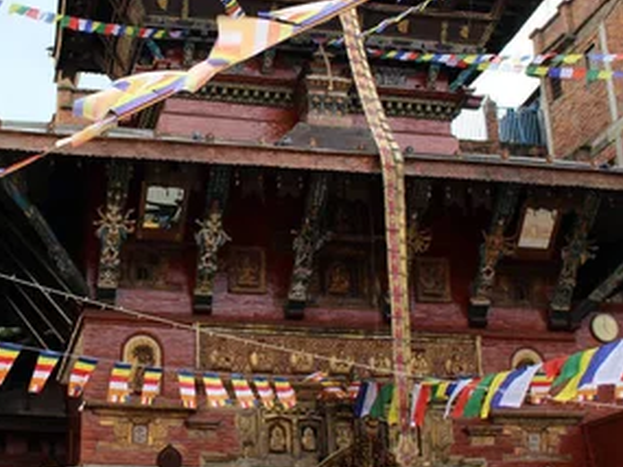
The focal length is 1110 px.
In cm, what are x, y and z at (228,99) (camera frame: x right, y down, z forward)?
(-150, -244, 2006)

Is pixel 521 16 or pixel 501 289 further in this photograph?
pixel 521 16

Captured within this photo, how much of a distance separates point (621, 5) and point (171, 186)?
58.4 feet

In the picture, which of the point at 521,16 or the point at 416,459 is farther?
the point at 521,16

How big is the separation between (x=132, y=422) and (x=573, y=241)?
7.58 m

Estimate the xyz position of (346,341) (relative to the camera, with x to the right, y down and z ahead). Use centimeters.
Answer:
(53, 168, 1758)

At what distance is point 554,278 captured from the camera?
62.6 feet

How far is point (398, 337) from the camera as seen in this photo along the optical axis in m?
16.5

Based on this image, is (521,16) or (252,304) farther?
(521,16)

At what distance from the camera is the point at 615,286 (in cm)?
1901

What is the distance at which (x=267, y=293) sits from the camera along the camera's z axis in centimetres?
1773

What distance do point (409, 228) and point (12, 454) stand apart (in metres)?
8.18

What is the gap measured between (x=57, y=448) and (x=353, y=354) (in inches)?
236

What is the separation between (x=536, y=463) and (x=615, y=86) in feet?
45.7

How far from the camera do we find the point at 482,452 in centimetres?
1759

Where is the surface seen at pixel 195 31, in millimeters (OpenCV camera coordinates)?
(-2036, -3572, 19437)

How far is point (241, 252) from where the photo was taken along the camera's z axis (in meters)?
17.7

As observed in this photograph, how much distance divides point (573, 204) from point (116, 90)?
33.5 feet

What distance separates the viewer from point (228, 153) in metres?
16.2

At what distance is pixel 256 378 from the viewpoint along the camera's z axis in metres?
16.4

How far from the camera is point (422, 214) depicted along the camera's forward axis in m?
18.2
